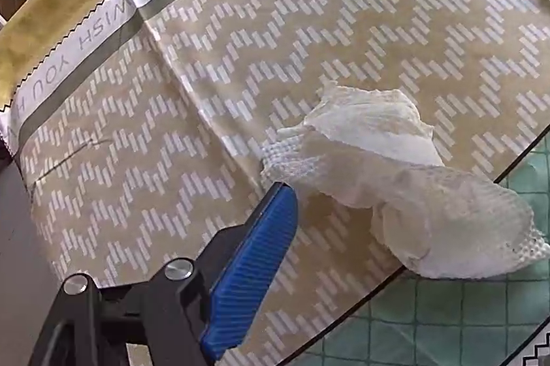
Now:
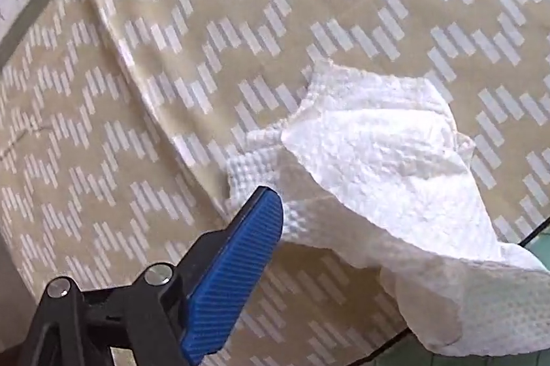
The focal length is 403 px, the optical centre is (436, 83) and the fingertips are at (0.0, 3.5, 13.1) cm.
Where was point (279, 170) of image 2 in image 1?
[302, 144]
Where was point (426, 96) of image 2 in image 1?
[399, 98]
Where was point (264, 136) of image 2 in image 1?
[290, 130]
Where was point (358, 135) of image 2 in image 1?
[354, 115]
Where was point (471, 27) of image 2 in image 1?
[427, 59]
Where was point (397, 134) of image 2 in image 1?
[378, 111]
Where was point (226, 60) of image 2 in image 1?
[263, 87]
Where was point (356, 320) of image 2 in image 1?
[354, 267]
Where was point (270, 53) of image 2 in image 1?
[294, 82]
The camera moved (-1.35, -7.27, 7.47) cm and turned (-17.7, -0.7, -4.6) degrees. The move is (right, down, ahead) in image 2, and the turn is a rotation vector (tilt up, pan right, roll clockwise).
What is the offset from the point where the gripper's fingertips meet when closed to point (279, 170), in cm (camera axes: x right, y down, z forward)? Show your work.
In image 1: (302, 144)
Lens distortion: large, but it mostly cancels out here
Corrected for the turn = (302, 144) rotated by (17.7, 0.7, 4.6) degrees = (307, 8)
Parallax in y = 8 - 170 = -162 px
Pixels from centre = 8 - 83 = -75 px
Depth = (focal length * move down - pixels from centre * move ahead) / parallax = (403 * (-7.27) - (-75) * 7.47) / (-162) = (-2929.81 - (-560.25)) / (-162) = -2369.56 / (-162) = 14.6 cm
Right of the camera ~ -6.1 cm
Down from the camera ~ 3.4 cm
Offset = (right, down, depth) - fingertips = (-6.1, 3.4, 14.6) - (0.0, 3.5, 13.1) = (-6.1, -0.1, 1.5) cm
Between the fingers? no
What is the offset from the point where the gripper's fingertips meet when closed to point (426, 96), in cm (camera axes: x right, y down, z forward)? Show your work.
In image 1: (399, 98)
Lens distortion: small
Corrected for the turn = (399, 98) rotated by (17.7, 0.7, 4.6) degrees = (407, -32)
Parallax in y = -32 - 96 = -128 px
Pixels from centre = -32 - 83 = -115 px
Depth = (focal length * move down - pixels from centre * move ahead) / parallax = (403 * (-7.27) - (-115) * 7.47) / (-128) = (-2929.81 - (-859.05)) / (-128) = -2070.76 / (-128) = 16.2 cm
Right of the camera = (x - centre x) * depth / focal length = (426 - 436) * 16.2 / 403 = -0.4 cm
Down from the camera = (y - centre y) * depth / focal length = (96 - 83) * 16.2 / 403 = 0.5 cm
Offset = (right, down, depth) - fingertips = (-0.4, 0.5, 16.2) - (0.0, 3.5, 13.1) = (-0.4, -3.0, 3.1) cm
Between the fingers? no
